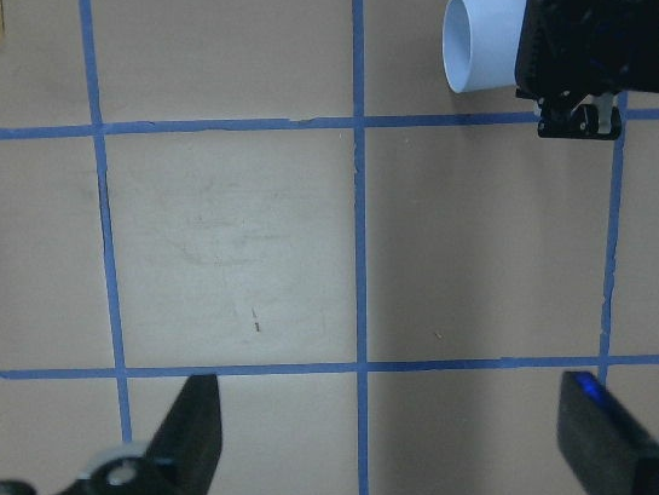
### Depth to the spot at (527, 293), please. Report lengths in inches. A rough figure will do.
approximately 21 inches

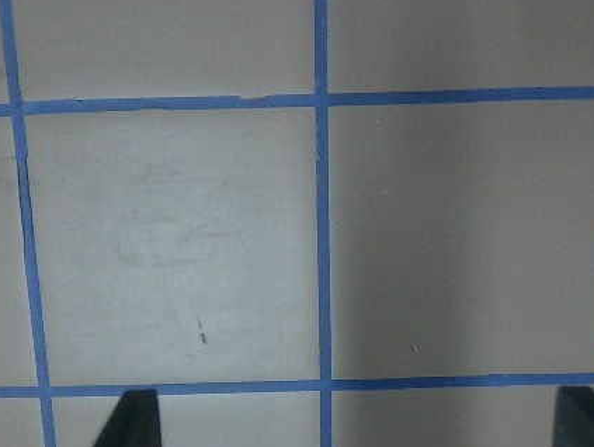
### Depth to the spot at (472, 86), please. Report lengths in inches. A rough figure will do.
approximately 20 inches

